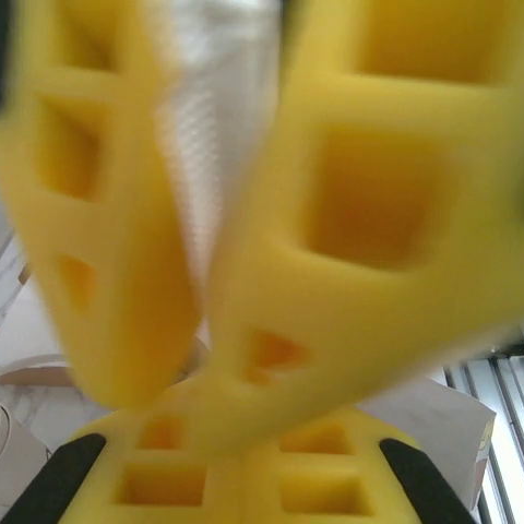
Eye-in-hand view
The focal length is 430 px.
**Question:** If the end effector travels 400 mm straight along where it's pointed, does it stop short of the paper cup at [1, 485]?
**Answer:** No

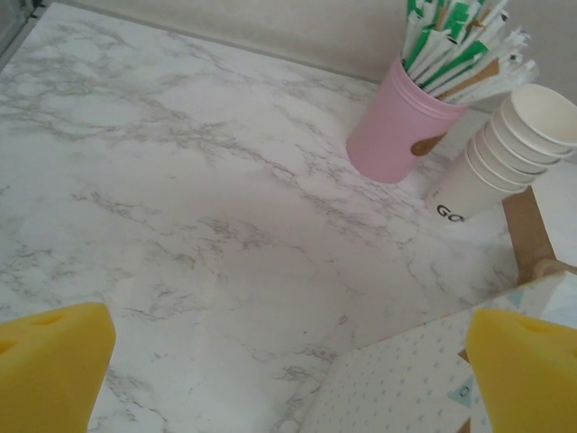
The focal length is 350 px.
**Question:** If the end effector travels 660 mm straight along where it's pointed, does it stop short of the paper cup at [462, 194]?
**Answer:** No

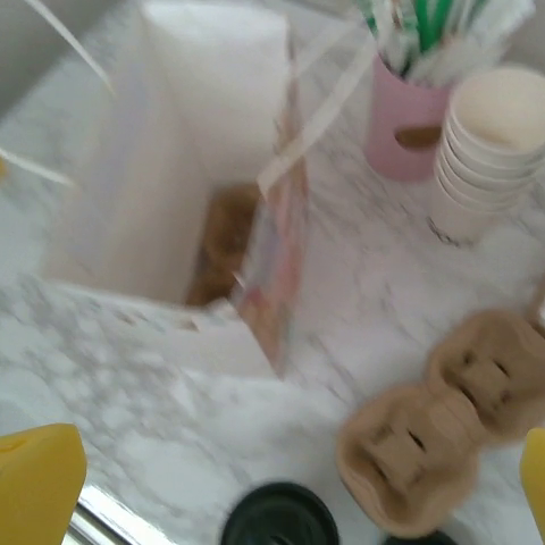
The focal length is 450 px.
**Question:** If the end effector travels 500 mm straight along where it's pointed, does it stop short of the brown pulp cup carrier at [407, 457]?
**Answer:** No

